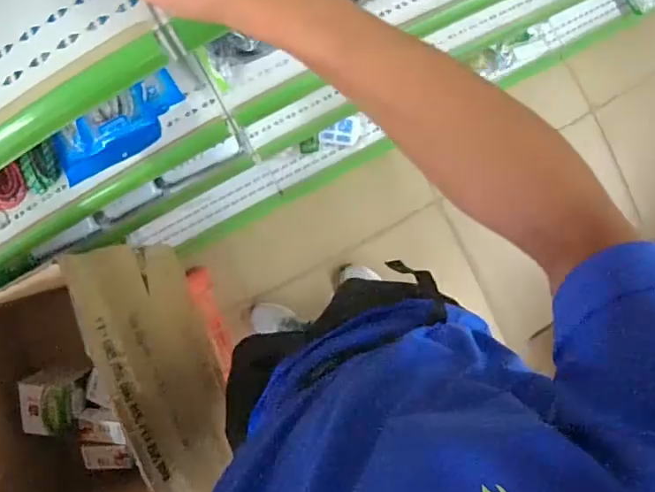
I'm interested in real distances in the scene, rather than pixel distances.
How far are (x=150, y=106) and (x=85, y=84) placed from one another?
29.1 centimetres

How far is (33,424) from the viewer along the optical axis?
0.94 meters

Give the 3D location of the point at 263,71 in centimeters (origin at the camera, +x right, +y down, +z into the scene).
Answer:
(-8.0, -22.3, 66.7)

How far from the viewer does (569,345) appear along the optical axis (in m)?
0.28

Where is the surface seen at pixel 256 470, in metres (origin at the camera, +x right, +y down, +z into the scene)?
(-0.053, 0.178, 0.403)

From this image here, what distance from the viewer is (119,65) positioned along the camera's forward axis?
1.111 ft

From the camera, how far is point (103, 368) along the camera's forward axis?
2.091 ft

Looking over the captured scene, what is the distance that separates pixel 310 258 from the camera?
1.67m

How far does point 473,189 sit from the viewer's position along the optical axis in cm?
33.2

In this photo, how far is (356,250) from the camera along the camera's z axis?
176.2cm

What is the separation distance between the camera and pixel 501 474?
9.03 inches

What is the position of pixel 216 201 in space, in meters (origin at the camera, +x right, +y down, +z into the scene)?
(-0.300, -0.120, 1.449)

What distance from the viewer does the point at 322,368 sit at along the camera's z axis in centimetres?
55.3
